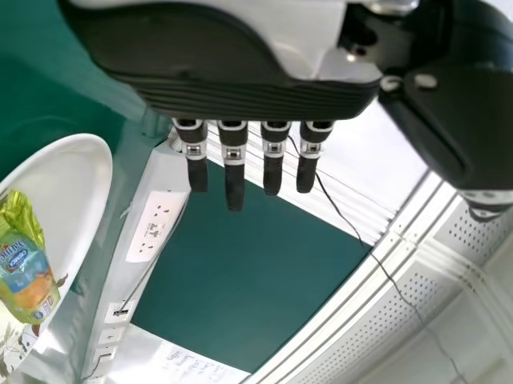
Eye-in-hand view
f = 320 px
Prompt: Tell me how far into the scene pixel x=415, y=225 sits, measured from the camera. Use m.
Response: 0.667 meters

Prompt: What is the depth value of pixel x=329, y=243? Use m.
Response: 0.682 meters

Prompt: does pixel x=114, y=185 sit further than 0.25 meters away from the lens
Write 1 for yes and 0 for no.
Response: 1

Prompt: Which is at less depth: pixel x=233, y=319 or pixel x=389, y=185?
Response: Pixel x=389, y=185

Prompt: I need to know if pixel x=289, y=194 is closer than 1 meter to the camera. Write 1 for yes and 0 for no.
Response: 1

